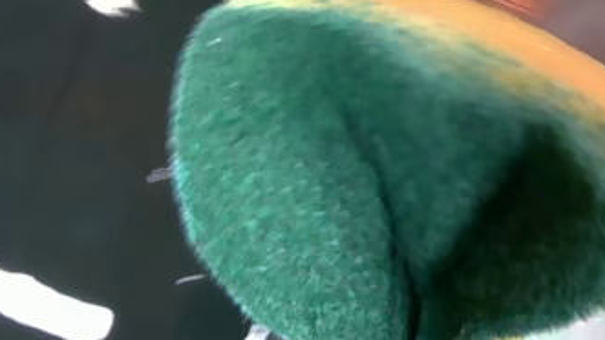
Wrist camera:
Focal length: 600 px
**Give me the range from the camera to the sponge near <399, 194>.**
0.078m from the camera.

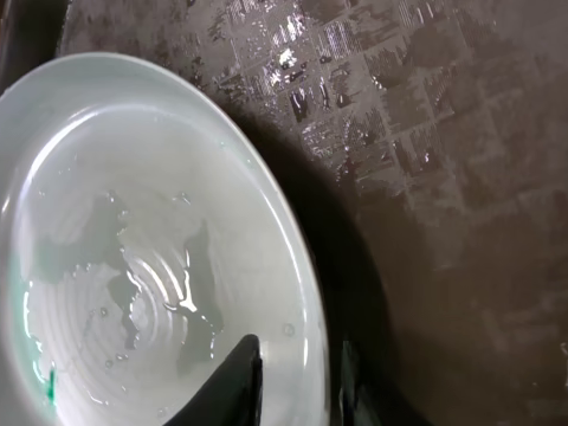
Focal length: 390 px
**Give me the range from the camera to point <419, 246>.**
0.104m from the camera.

